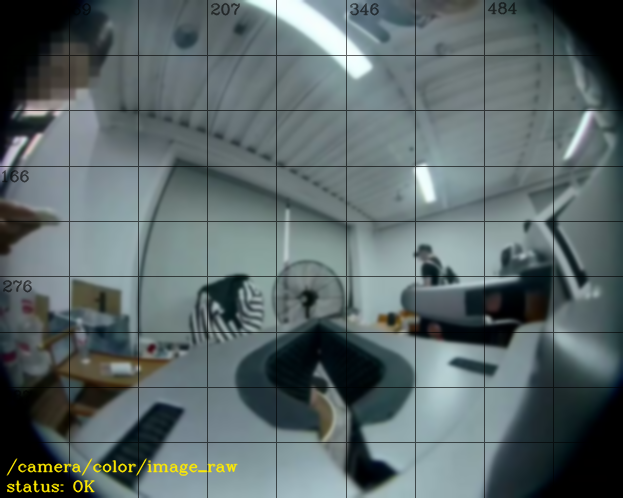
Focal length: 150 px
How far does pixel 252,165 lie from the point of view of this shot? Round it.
1.7 meters
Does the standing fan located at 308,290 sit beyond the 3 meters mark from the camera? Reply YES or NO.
NO
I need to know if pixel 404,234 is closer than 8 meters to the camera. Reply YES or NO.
YES
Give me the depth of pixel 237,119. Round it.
1.2 meters
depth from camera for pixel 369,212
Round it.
3.3 meters
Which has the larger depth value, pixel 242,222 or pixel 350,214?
pixel 350,214
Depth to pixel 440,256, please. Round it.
2.5 meters
